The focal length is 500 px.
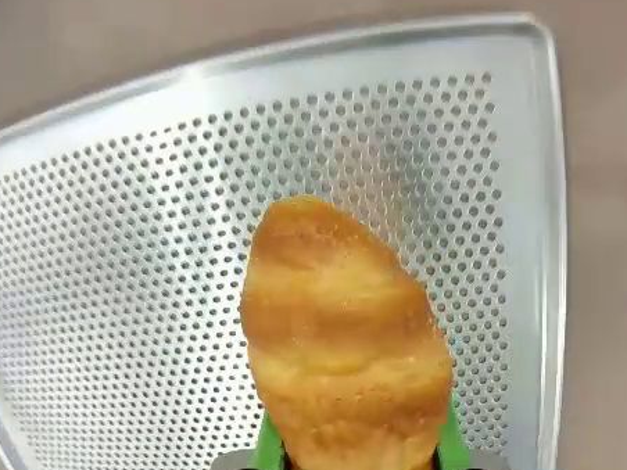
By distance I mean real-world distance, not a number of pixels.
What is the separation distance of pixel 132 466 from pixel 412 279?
0.29 metres

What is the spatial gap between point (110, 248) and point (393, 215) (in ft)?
0.51

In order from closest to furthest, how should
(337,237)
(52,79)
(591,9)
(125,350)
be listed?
1. (337,237)
2. (591,9)
3. (52,79)
4. (125,350)

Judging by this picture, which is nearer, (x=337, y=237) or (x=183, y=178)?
(x=337, y=237)

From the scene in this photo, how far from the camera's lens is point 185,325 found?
10.77 inches

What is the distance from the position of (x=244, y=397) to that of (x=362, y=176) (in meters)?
0.15

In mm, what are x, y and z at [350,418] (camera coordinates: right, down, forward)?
(8, 40, 105)

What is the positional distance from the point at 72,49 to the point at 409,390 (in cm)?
23.9

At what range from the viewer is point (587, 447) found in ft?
0.89

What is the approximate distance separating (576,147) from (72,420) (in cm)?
35.5

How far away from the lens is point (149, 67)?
0.23m

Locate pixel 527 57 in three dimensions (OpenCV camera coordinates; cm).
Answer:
(9.7, -8.4, 20.9)

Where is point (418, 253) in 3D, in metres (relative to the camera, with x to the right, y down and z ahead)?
(0.052, 0.009, 0.245)

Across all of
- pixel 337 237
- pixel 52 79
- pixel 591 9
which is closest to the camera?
pixel 337 237

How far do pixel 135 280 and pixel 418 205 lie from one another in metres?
0.16

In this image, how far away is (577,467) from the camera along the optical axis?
27.6cm

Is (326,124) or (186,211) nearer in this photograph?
(326,124)

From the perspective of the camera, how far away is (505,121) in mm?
221

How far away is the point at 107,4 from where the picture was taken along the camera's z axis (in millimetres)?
227

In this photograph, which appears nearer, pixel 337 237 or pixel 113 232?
pixel 337 237

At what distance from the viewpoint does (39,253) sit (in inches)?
10.74

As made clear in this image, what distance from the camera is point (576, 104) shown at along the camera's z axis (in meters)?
0.21

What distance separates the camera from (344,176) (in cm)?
23.8
